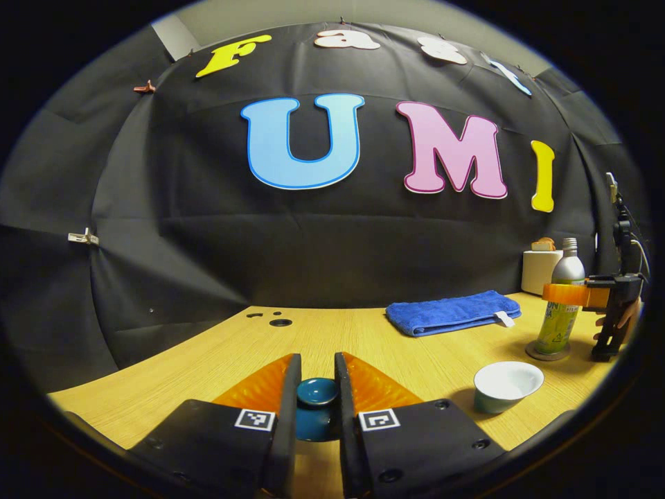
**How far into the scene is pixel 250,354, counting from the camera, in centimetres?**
Approx. 31.4 cm

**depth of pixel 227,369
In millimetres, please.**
Approx. 250 mm

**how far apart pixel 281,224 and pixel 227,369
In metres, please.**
Approx. 0.420 m

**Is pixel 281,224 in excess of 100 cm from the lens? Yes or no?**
No

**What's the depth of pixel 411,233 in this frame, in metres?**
Approx. 0.570 m

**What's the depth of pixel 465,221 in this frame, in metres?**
Approx. 0.556 m

